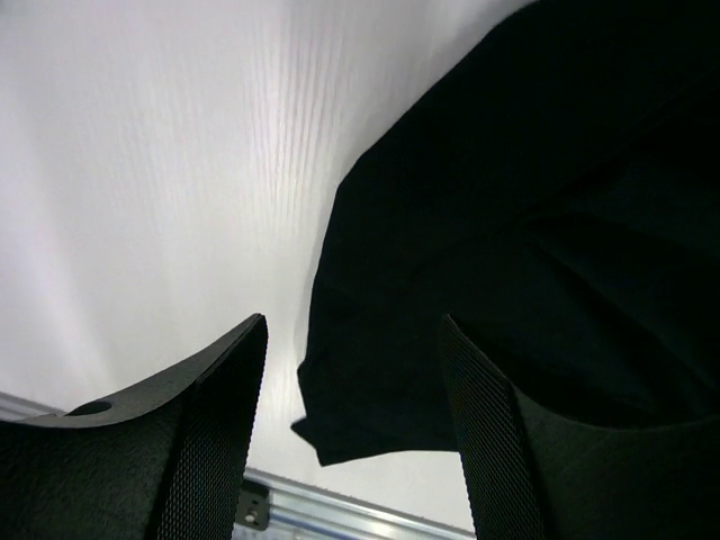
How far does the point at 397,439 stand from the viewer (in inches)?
11.80

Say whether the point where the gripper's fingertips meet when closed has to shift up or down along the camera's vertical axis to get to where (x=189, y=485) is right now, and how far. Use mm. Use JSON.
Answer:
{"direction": "down", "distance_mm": 22}

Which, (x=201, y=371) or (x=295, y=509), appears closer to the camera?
(x=201, y=371)

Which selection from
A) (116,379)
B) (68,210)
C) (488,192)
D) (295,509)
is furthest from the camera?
(295,509)

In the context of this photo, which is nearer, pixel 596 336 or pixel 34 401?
pixel 596 336

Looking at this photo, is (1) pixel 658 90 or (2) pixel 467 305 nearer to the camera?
(1) pixel 658 90

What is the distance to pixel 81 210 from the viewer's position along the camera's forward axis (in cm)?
25.7

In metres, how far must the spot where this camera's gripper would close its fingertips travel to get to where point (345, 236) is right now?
0.075

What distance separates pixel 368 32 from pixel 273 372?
216mm

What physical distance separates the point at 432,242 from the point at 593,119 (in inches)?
3.22

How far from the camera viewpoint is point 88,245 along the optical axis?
27.2 cm

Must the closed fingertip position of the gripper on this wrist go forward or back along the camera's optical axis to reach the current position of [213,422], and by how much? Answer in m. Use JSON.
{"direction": "back", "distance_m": 0.054}

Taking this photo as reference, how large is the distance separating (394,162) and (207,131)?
0.300 ft

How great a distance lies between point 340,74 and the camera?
181mm

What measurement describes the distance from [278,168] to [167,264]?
10.5 cm

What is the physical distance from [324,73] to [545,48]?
3.33 inches

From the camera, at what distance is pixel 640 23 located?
0.140 metres

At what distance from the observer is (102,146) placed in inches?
8.98

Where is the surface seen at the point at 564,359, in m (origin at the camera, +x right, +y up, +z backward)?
(0.105, -0.045, -0.228)

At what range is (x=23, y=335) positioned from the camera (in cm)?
34.7

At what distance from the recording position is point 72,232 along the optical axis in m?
0.268

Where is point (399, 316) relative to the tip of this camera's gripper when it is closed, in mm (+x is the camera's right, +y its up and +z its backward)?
(24, -6, -89)

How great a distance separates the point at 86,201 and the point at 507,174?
23.0 centimetres

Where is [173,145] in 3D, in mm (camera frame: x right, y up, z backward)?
(-93, 63, -218)

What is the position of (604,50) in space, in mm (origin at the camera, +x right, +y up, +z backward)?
(82, 75, -146)

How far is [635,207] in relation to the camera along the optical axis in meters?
0.169

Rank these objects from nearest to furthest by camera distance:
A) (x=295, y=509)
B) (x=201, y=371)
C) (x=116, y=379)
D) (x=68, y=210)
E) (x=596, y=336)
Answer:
(x=201, y=371), (x=596, y=336), (x=68, y=210), (x=116, y=379), (x=295, y=509)
